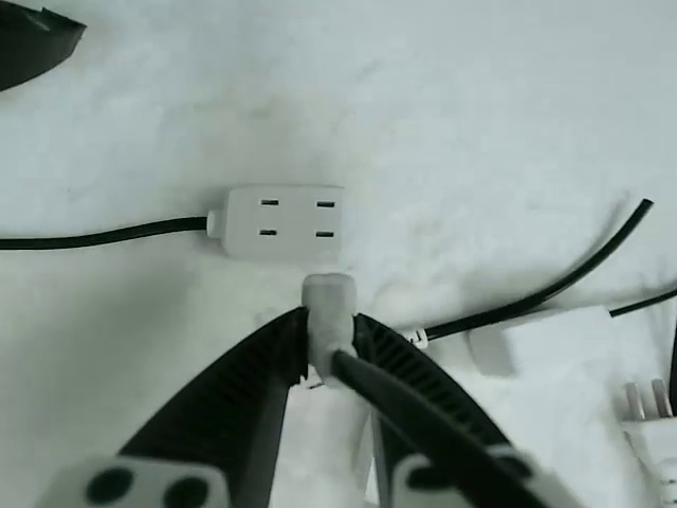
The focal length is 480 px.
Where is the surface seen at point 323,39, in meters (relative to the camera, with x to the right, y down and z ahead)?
(-0.004, -0.097, 0.227)

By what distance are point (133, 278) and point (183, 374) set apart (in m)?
0.04

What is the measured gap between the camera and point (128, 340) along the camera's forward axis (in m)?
0.18

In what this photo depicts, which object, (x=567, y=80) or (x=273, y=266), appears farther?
(x=567, y=80)

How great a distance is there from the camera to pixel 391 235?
21.2 centimetres

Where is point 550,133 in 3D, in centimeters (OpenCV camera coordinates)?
(10.2, -5.3, 22.7)

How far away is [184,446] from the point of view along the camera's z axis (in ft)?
0.27

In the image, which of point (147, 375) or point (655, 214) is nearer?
point (147, 375)

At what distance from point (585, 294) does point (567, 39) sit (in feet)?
0.41

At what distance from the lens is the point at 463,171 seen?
220mm

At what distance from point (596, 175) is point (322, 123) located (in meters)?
0.13

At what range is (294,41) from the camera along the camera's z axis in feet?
0.74

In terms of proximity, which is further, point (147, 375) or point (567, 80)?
point (567, 80)

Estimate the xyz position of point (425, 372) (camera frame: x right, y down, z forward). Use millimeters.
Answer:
(20, 27, 104)

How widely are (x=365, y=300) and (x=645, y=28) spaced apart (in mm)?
204

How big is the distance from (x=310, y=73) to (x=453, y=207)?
3.55 inches

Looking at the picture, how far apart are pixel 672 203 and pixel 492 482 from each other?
223 mm

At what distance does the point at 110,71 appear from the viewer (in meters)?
0.20

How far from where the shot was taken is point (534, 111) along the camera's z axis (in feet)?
0.75

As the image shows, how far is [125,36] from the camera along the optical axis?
0.690 ft

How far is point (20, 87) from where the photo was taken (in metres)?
0.20
